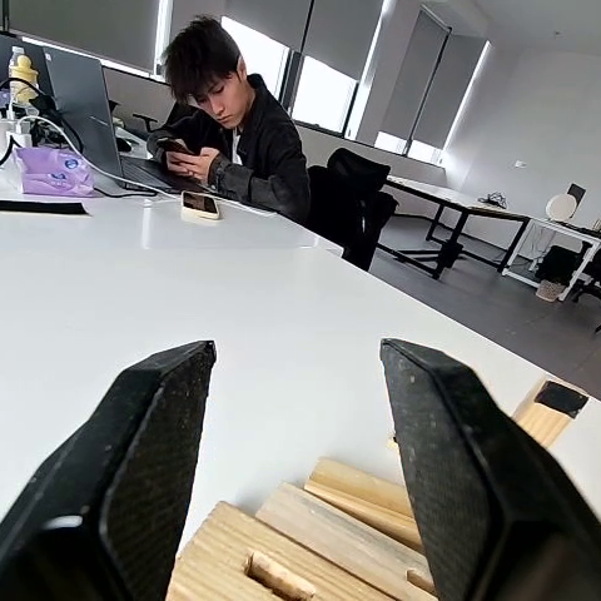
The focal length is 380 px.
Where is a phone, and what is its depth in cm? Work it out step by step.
Pixel: (198, 205)
Endpoints: (183, 203), (217, 208)
Span in pixels = sqrt((217 - 183)^2 + (208 - 203)^2) = 34 px
Actual span ≈ 8.0 cm
Distance = focal length * actual span / span in pixels = 380 * 8.0 / 34 = 89.4 cm
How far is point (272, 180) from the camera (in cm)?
103.3
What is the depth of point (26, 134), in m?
0.740
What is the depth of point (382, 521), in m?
0.245
